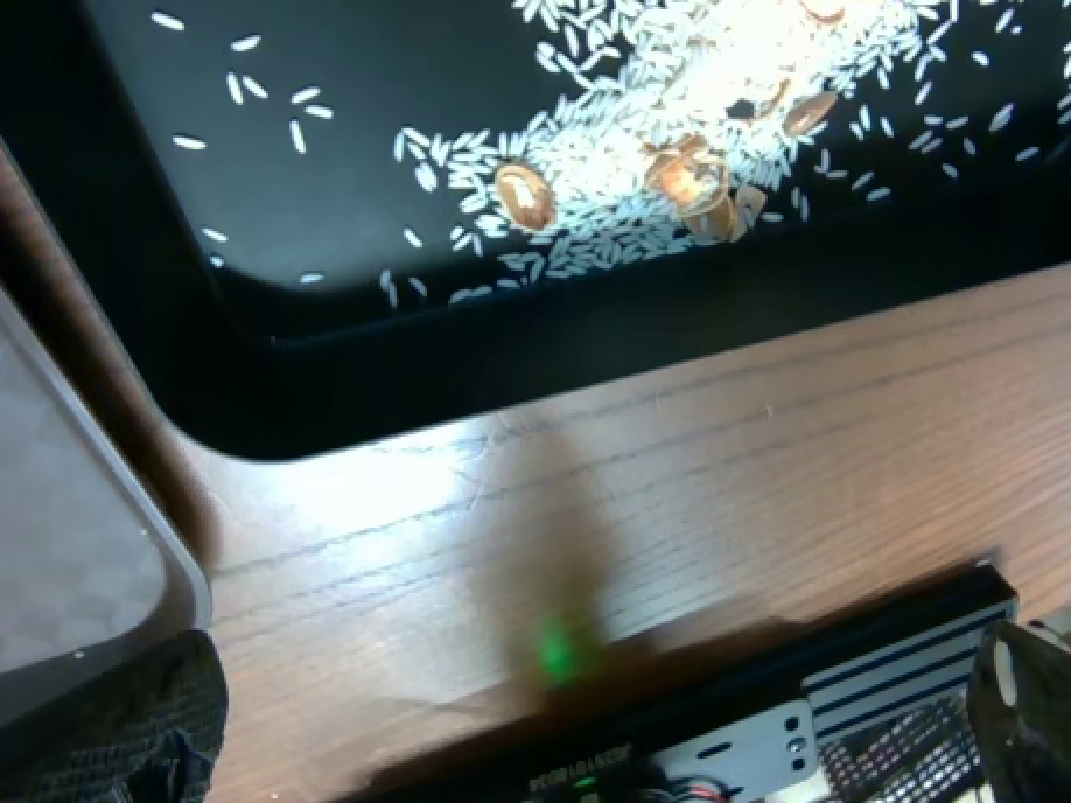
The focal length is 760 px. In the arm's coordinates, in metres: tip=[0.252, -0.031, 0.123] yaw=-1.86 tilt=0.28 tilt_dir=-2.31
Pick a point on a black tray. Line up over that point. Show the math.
Black tray: at (290, 372)
Going straight down, the gripper lands at: (457, 291)
Gap right in the image ~ -0.045 m
Gap up in the image ~ -0.016 m
Image right, in the arm's axes = (cos(yaw), sin(yaw)) = (cos(-1.86), sin(-1.86)) = (-0.285, -0.958)
Image up, in the arm's axes = (-sin(yaw), cos(yaw)) = (0.958, -0.285)
Move = gap right * image right + gap up * image up = -0.045 * (-0.285, -0.958) + (-0.016) * (0.958, -0.285) = (-0.003, 0.048) m
New position = tip + move = (0.252, -0.031) + (-0.003, 0.048) = (0.249, 0.017) m
Distance to move = sqrt((-0.003)**2 + 0.048**2) = 0.048 m
Lined up to begin with (within 0.02 m)? 0.048 >= 0.02, so no
